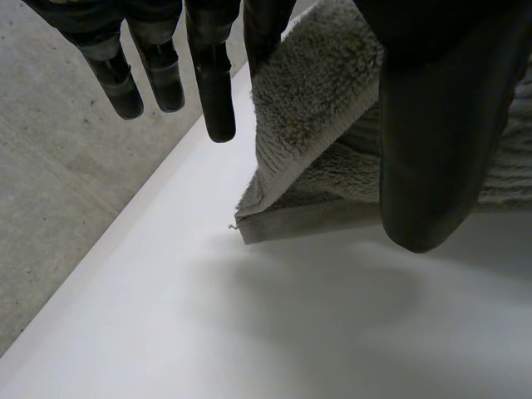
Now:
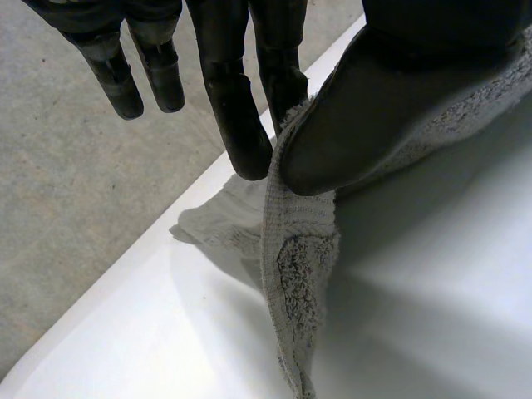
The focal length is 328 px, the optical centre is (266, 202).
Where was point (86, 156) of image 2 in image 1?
out of view
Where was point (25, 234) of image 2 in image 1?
out of view
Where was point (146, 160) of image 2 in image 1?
[14, 242]
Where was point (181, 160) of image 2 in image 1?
[63, 234]
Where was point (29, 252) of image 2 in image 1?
out of view
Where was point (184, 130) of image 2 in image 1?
[64, 199]
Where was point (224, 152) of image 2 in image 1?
[117, 217]
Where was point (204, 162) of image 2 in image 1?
[94, 232]
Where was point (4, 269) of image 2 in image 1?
out of view
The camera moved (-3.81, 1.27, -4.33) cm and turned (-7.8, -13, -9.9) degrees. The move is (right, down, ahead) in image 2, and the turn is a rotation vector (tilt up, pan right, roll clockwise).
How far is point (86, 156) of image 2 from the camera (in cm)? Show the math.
In image 1: out of view, so can't triangulate
Estimated depth ~ 56.8 cm
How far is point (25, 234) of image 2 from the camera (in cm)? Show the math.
In image 1: out of view, so can't triangulate
Estimated depth ~ 53.4 cm
